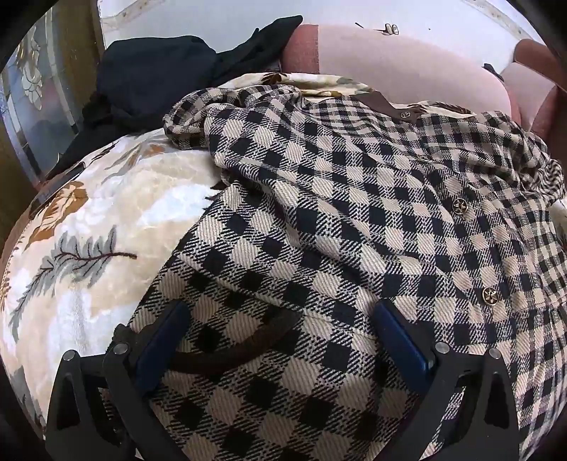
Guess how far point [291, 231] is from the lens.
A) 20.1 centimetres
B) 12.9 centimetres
B) 12.9 centimetres
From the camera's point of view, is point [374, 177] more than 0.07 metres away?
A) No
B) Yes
B) Yes
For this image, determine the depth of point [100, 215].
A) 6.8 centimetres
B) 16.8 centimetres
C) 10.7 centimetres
B) 16.8 centimetres
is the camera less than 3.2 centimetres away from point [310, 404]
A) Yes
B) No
B) No
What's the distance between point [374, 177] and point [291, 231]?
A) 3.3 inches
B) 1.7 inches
A) 3.3 inches
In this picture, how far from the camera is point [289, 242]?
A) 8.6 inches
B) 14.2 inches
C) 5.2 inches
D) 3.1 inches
C) 5.2 inches
